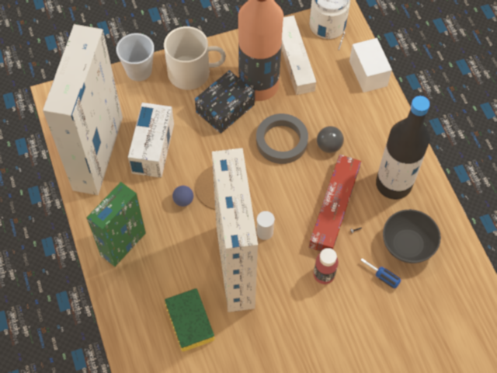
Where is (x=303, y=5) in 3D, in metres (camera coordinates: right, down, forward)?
(0.199, -0.656, 3.172)

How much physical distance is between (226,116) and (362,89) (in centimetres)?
31.4

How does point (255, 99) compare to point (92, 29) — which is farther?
point (255, 99)

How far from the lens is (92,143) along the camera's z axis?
5.454 feet

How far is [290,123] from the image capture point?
183.5cm

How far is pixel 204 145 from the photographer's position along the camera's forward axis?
1.830 metres

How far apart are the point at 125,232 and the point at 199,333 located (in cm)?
23.5

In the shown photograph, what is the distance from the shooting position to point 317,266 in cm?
163.9

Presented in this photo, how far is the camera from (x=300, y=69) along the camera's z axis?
6.154 feet

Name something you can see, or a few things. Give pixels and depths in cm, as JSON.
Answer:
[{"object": "box", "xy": [335, 203], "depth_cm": 172.9}, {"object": "bottle", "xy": [325, 266], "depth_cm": 162.6}]

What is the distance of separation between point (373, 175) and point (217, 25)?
1.486 metres

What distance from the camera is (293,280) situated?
5.552ft

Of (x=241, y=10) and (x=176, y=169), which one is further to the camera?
(x=176, y=169)

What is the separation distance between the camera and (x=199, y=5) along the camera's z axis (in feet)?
10.402

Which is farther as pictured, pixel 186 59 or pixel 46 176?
pixel 46 176

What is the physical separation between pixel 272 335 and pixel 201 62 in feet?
1.929

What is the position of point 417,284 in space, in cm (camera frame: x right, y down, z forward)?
(32.7, 19.0, 169.1)

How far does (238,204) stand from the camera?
142.7 cm
